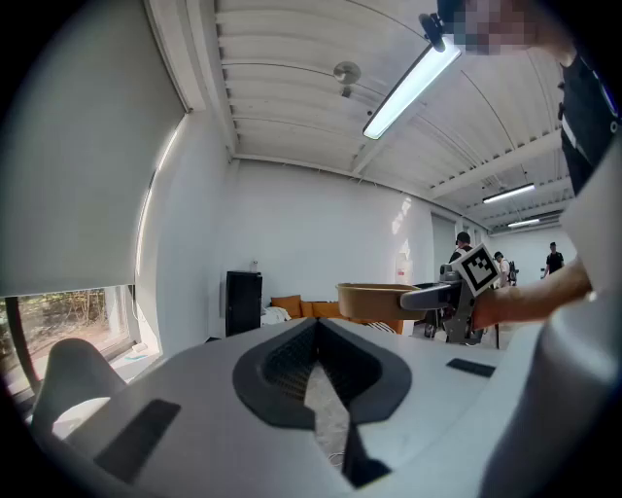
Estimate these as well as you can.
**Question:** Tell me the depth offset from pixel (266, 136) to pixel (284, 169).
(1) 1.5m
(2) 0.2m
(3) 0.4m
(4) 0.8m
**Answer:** 3

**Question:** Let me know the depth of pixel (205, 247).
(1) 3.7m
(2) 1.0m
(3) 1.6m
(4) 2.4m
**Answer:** 3

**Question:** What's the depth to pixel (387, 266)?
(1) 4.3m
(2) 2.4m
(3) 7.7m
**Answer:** 2

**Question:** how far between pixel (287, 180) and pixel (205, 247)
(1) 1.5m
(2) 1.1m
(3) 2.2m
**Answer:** 1

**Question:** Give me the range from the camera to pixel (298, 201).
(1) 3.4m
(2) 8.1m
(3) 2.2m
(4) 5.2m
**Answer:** 3

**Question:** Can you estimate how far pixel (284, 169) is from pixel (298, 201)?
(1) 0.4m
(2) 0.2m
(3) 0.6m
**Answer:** 3

